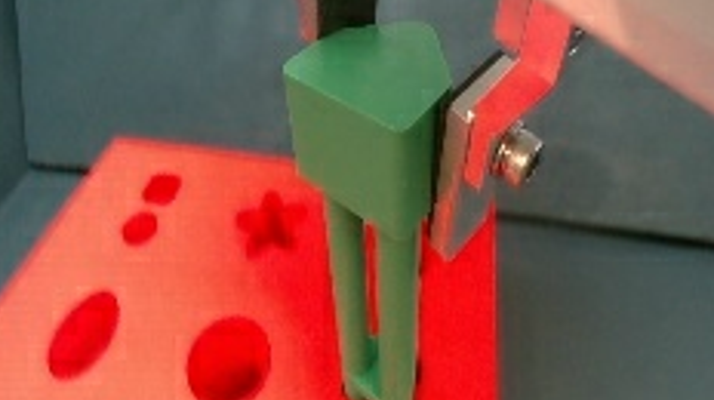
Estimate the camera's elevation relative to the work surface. 21.8 cm
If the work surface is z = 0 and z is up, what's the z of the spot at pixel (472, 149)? 15.6 cm
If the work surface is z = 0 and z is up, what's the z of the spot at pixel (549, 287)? 0.0 cm
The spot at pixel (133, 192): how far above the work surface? 4.9 cm
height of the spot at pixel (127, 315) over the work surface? 4.9 cm
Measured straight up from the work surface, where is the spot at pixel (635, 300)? 0.0 cm
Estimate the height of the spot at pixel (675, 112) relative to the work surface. 5.2 cm
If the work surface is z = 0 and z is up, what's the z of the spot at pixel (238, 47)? 5.9 cm
